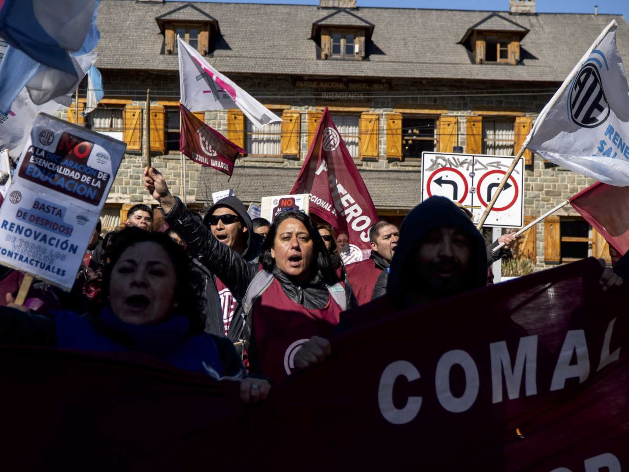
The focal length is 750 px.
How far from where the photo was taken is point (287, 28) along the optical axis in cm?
2563

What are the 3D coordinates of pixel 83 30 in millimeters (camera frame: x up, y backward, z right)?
(920, -3337, -1034)

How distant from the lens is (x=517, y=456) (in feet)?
8.58

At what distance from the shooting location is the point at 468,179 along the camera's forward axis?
8.12m

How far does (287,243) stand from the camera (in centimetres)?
398

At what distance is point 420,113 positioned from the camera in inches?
930

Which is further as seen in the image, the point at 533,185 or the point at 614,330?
the point at 533,185

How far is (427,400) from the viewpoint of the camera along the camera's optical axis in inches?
102

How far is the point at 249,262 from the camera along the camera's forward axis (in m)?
4.70

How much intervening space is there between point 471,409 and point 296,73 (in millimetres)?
21111

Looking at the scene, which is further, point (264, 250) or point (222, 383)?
point (264, 250)

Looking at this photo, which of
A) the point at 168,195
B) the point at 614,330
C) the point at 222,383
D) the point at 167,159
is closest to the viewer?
the point at 222,383

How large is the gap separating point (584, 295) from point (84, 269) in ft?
11.3

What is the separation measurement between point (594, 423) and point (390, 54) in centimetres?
2281

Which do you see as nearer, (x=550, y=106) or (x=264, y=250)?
(x=264, y=250)

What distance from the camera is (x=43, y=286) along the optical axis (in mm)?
3468

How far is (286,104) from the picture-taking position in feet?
76.3

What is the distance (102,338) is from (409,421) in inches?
41.8

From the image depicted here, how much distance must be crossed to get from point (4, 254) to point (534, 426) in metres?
2.13

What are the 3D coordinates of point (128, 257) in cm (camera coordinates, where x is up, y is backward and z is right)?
(-8, -261, -65)

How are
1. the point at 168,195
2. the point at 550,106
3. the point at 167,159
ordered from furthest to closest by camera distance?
the point at 167,159 → the point at 550,106 → the point at 168,195

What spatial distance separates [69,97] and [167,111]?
1944 centimetres

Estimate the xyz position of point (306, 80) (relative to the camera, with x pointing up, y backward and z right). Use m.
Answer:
(4.84, -23.37, -0.26)
